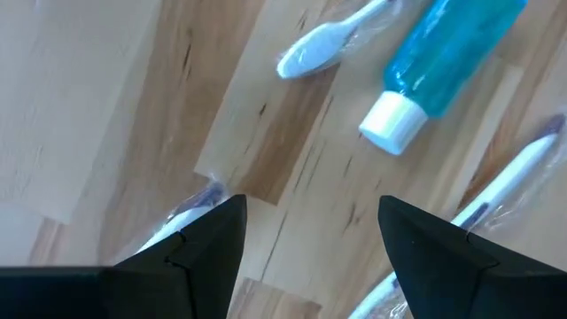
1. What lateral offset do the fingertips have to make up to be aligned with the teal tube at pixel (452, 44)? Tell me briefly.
Something like 2.4 in to the right.
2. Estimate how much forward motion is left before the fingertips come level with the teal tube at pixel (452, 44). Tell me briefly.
1.4 in in the pointing direction.
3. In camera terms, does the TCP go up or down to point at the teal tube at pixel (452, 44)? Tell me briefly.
Up in the wrist-cam view.
